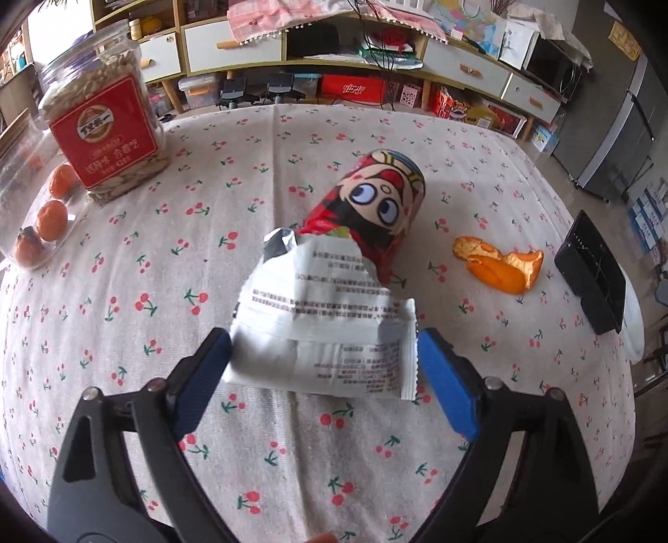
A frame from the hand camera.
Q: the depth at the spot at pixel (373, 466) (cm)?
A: 9.8 cm.
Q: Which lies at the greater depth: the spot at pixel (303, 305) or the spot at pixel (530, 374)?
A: The spot at pixel (530, 374).
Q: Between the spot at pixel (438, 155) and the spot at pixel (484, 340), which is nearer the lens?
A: The spot at pixel (484, 340).
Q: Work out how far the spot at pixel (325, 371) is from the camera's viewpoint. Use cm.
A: 10.3 cm.
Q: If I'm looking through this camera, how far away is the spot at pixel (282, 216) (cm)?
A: 16.9 cm.
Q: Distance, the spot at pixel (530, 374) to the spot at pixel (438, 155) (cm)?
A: 22.2 cm.
